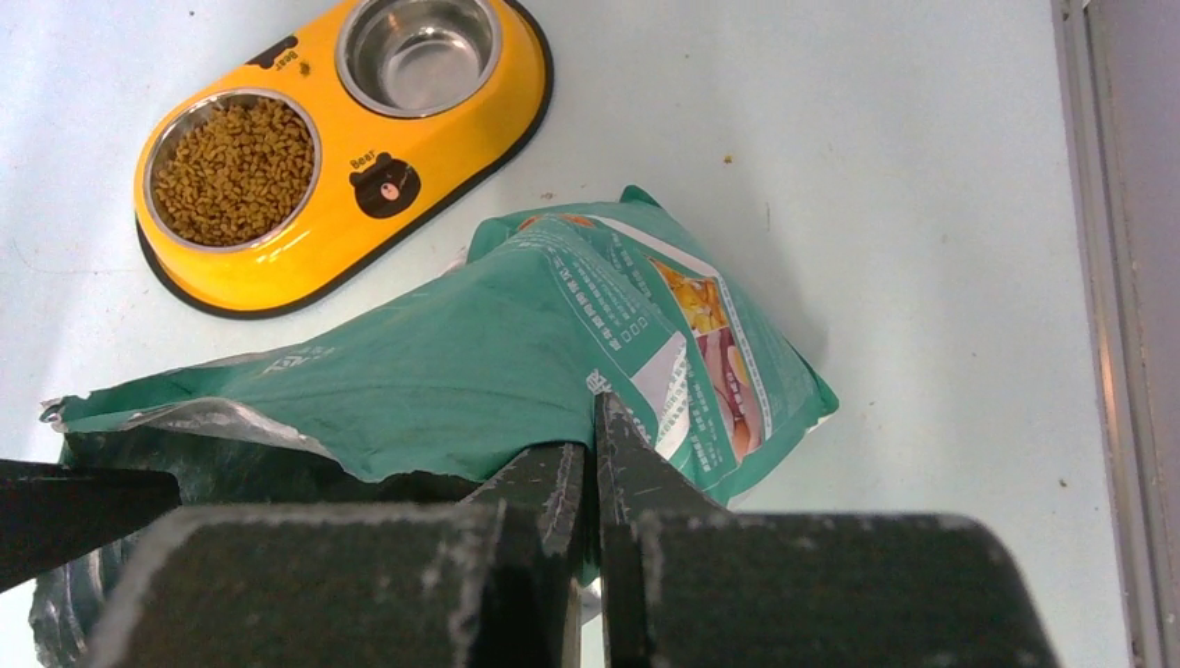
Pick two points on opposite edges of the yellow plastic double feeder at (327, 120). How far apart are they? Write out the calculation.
Actual size ≈ 18.8 cm
Endpoints: (277, 45), (404, 236)
Apparent size = √((404 - 277)² + (236 - 45)²) = 229 px
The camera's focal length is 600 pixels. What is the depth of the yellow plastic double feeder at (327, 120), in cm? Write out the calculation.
Depth = focal length · actual size / apparent size = 600 · 18.8 / 229 = 49.3 cm
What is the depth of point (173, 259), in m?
0.456
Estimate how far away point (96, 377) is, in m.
0.470
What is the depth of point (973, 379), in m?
0.446
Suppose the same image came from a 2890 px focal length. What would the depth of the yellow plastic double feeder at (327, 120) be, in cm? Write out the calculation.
Depth = focal length · actual size / apparent size = 2890 · 18.8 / 229 = 237.3 cm
